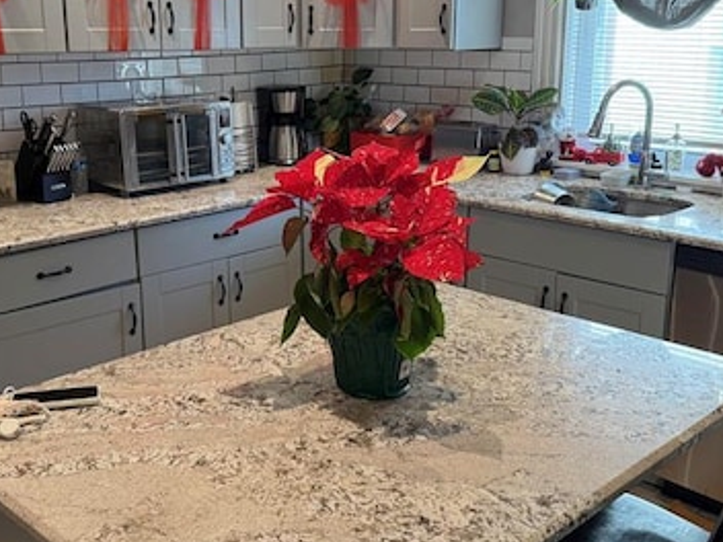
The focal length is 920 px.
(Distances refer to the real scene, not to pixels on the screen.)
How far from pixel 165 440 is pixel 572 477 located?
0.64m

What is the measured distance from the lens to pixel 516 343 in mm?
1983

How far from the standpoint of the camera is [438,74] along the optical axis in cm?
421

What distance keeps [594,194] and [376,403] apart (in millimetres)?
2153

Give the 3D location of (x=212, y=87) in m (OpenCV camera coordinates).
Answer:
(-0.66, -0.81, 4.02)

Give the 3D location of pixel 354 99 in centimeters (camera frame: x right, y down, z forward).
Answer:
(-4, -79, 424)

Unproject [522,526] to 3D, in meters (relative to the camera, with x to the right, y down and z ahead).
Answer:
(0.22, 0.35, 1.27)

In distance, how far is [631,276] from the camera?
10.1 feet

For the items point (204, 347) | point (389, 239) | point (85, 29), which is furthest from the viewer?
point (85, 29)

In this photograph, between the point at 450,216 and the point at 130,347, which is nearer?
the point at 450,216

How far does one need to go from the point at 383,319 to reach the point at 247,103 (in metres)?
2.54

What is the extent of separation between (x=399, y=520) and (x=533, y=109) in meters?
2.83

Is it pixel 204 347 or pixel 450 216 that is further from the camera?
pixel 204 347

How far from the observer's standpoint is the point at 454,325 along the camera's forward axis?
209 cm

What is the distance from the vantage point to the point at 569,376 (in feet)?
5.92

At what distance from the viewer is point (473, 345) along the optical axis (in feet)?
6.46

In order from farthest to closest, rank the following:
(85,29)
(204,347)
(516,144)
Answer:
1. (516,144)
2. (85,29)
3. (204,347)

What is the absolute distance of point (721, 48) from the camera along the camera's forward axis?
350 cm

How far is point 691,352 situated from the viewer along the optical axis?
1.95 metres

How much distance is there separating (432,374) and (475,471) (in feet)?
1.26

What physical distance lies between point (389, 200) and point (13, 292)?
5.72ft

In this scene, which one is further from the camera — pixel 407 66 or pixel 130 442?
pixel 407 66

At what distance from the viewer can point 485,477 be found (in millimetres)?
1408
